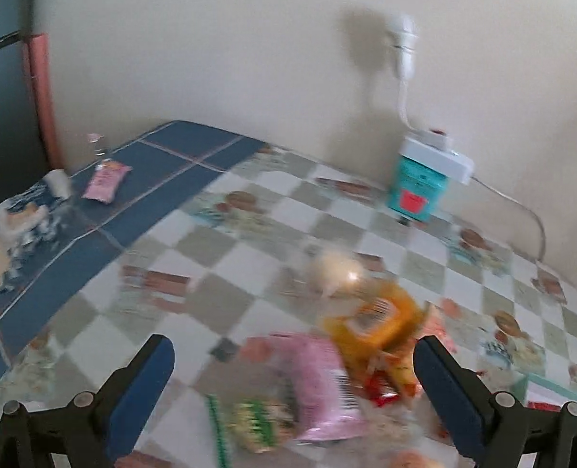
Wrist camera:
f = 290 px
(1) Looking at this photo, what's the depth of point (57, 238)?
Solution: ~12.9 in
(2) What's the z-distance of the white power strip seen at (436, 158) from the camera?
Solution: ~15.7 in
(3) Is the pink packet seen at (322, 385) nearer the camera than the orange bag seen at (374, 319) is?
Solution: yes
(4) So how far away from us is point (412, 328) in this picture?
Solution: ~10.5 in
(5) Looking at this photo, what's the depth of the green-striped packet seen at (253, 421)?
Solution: ~7.8 in
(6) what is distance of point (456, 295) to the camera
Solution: ~13.6 in
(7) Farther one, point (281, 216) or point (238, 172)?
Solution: point (238, 172)
